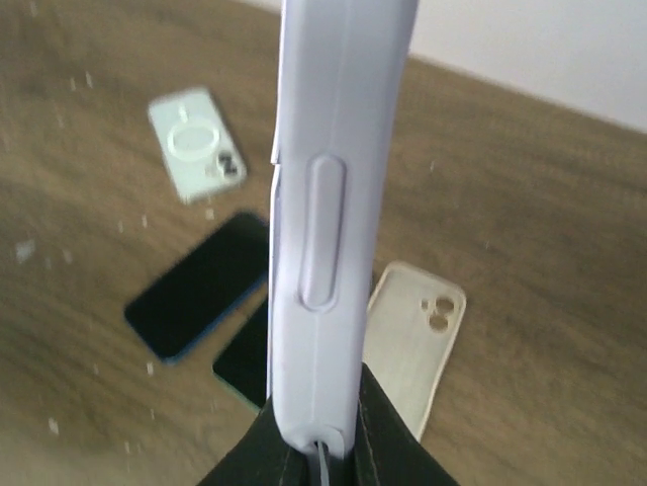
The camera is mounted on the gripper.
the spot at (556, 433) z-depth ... 11.9 inches.
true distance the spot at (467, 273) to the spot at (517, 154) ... 6.6 inches.
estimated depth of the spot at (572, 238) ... 15.2 inches.
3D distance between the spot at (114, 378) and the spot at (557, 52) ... 21.6 inches.
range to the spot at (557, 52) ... 17.1 inches.
